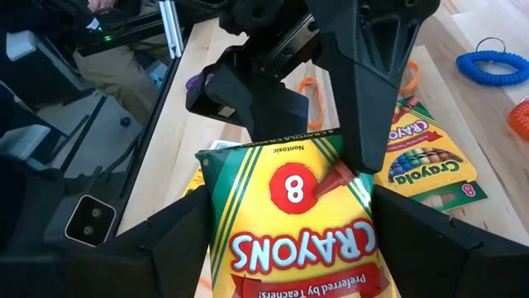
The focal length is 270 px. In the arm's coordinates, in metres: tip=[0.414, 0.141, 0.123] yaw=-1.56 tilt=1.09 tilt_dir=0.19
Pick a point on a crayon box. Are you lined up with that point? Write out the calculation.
Crayon box: pixel (293, 211)
Spot straight below the gripper: (295, 193)
Error right in the picture ≈ 0.001 m
Error up in the picture ≈ -0.014 m
Picture right, in the arm's axes = (cos(yaw), sin(yaw)) = (cos(-1.56), sin(-1.56)) = (0.011, -1.000)
Picture up, in the arm's axes = (-sin(yaw), cos(yaw)) = (1.000, 0.011)
Move = error right · picture right + error up · picture up = 0.001 · (0.011, -1.000) + (-0.014) · (1.000, 0.011) = (-0.014, -0.001) m
New position = tip + move = (0.414, 0.141) + (-0.014, -0.001) = (0.400, 0.140) m
Length of the move = √((-0.014)² + (-0.001)²) = 0.014 m
Lined up (within 0.02 m)? 0.014 < 0.02, so yes
